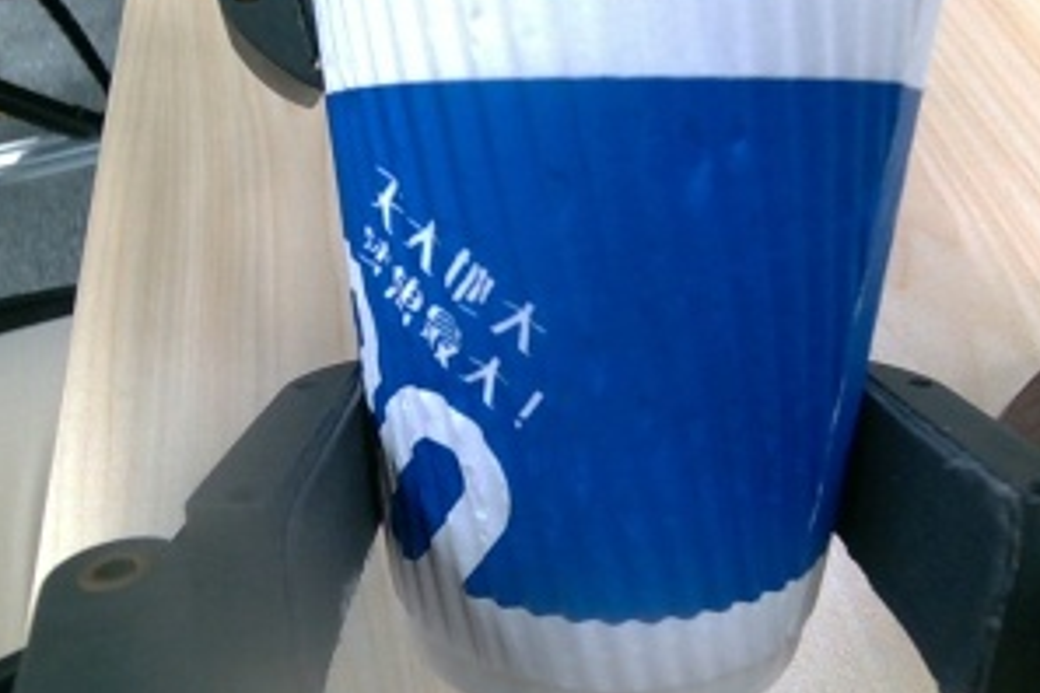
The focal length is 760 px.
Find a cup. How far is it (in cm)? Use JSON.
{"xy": [621, 113], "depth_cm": 5.7}
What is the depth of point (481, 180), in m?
0.062
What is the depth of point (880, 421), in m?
0.084
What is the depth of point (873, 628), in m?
0.165
